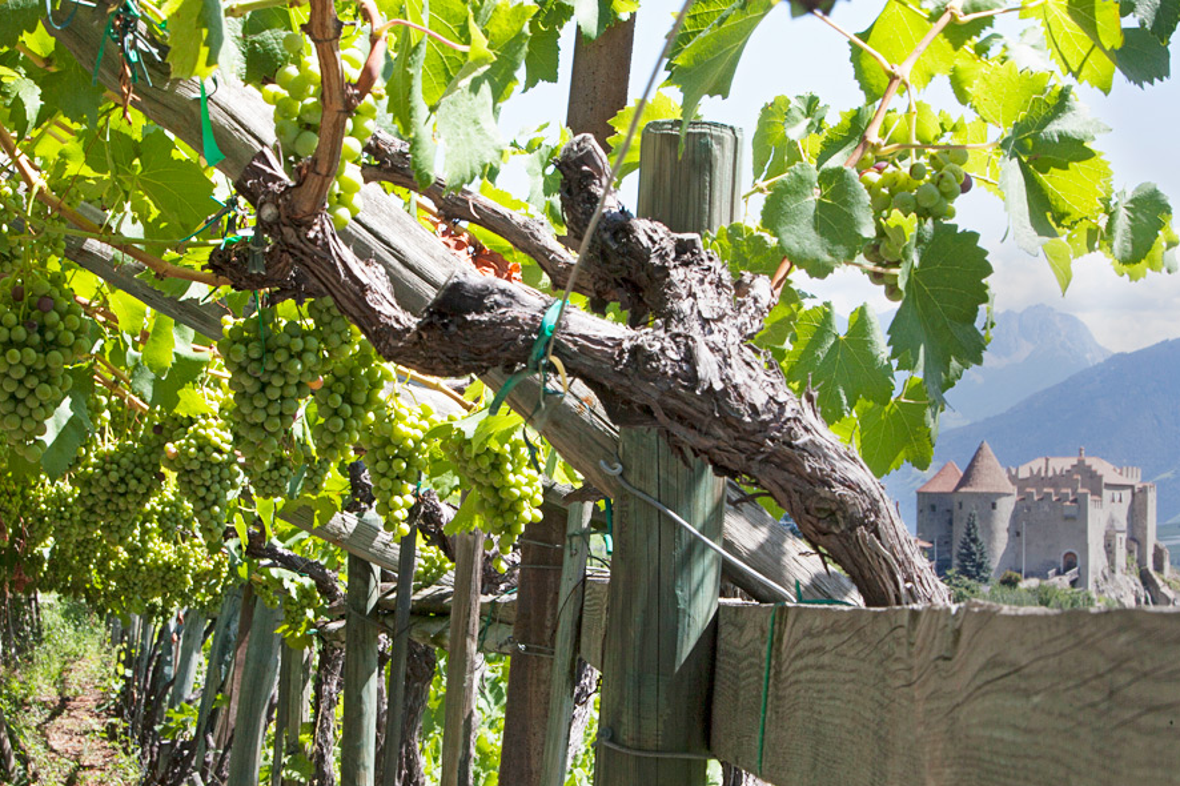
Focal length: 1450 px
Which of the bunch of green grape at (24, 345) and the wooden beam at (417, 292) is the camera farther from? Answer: bunch of green grape
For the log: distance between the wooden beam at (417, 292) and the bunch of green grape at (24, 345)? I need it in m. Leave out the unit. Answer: 0.49
